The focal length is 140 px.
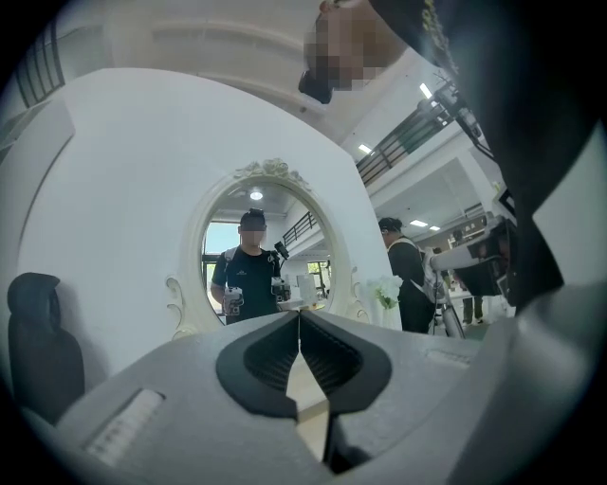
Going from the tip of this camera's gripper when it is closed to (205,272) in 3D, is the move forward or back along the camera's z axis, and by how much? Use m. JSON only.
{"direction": "forward", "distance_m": 0.227}

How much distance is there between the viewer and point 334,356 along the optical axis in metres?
0.07

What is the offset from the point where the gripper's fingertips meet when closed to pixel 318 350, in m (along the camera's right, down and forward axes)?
(0.002, 0.018, -0.029)

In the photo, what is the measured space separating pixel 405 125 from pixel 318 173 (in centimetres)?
362.5

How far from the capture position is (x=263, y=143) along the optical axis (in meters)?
0.56

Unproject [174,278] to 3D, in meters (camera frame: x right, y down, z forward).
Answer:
(-0.318, 0.089, 0.278)

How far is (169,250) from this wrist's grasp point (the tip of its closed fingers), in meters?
0.40

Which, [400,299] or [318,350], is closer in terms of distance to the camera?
[318,350]

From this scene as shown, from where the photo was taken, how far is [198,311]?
0.29 meters

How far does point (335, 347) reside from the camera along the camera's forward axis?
0.07 m

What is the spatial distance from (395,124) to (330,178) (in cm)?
385.4

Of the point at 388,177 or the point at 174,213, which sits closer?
the point at 174,213

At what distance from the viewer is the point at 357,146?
3.53 m

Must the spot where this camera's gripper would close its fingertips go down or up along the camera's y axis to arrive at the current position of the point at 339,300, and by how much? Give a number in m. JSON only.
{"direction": "down", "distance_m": 0.159}

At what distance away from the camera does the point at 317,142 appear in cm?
82.1

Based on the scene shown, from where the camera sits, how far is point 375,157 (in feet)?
9.78

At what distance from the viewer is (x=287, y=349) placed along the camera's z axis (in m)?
0.09

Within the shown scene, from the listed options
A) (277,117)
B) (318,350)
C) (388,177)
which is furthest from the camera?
(388,177)

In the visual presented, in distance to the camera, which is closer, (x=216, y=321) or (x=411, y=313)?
(x=216, y=321)

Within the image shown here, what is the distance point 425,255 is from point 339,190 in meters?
0.89

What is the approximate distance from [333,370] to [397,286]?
0.56 m

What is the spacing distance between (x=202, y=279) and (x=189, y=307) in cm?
7.7

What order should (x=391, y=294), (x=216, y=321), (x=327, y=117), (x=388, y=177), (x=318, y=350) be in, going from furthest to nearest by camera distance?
(x=327, y=117) > (x=388, y=177) > (x=391, y=294) > (x=216, y=321) > (x=318, y=350)

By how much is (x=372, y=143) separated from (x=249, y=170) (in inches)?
165.55

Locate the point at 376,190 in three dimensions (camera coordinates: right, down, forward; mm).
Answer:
(1563, -1103, 2781)

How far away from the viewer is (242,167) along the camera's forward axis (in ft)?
1.52

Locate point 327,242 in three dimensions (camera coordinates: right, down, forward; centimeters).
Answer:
(10.0, 0.3, 57.5)
